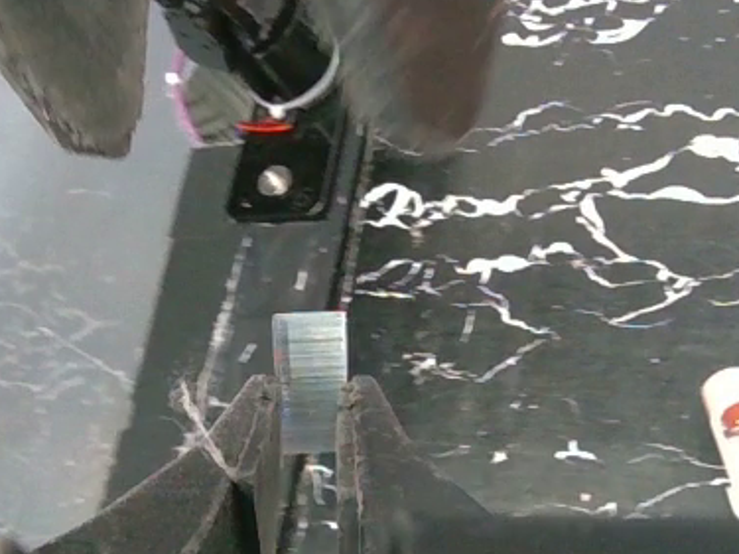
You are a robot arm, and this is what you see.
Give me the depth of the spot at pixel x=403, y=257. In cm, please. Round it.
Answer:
The spot at pixel x=403, y=257 sits about 46 cm away.
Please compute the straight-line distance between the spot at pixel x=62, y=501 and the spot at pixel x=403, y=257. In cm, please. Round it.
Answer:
Just about 25 cm.
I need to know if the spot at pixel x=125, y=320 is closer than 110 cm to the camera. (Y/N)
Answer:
Y.
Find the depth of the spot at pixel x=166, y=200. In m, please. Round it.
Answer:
Somewhere near 0.56 m.
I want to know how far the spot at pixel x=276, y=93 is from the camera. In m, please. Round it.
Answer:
I'd estimate 0.50 m.
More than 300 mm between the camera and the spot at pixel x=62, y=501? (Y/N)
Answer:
Y.
